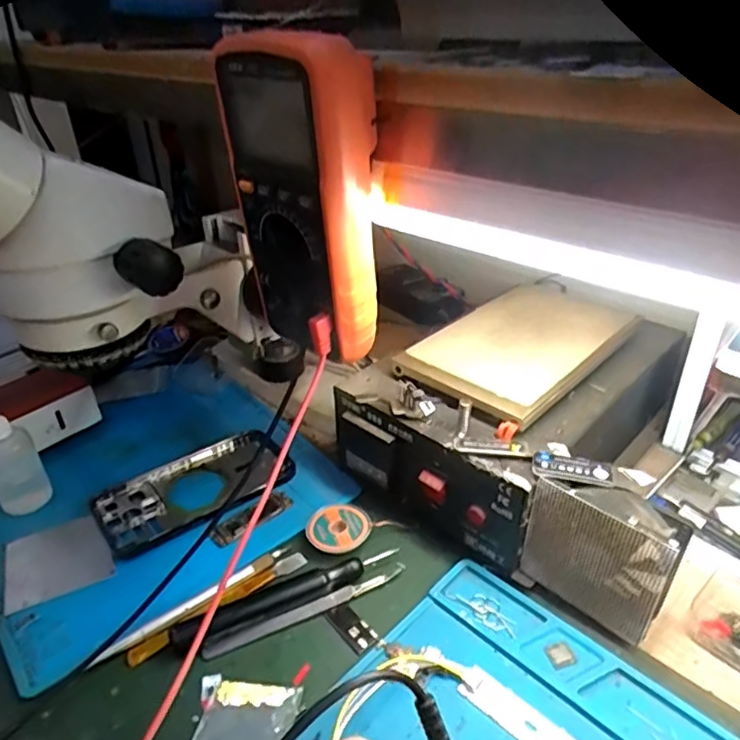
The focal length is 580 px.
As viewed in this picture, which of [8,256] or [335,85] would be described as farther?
[8,256]

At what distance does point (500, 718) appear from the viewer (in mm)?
308

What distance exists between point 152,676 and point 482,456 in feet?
0.765

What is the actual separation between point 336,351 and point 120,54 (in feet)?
1.087

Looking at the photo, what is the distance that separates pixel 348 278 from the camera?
329 mm

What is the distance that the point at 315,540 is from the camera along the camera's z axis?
40.6 centimetres

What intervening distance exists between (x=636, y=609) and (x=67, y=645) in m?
0.337

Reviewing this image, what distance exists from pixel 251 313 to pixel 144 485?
162 millimetres

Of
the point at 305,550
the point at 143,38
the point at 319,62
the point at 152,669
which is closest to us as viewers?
the point at 319,62

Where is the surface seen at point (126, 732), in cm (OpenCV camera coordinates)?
(-13.1, 19.6, 31.3)

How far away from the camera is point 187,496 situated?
0.453 meters

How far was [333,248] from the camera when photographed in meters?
0.314

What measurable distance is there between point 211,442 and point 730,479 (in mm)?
428

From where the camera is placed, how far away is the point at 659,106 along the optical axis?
221 millimetres

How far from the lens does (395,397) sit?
400 mm

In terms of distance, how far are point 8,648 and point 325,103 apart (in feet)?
1.189

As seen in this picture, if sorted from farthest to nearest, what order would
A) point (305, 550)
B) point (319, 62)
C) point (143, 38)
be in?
point (143, 38), point (305, 550), point (319, 62)

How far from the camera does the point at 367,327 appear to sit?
1.170 feet

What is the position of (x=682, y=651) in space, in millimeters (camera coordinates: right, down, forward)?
(185, 167, 343)

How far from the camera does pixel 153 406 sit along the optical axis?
1.810ft

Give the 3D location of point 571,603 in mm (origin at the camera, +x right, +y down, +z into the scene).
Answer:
(125, 145, 360)

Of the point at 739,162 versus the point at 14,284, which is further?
the point at 14,284
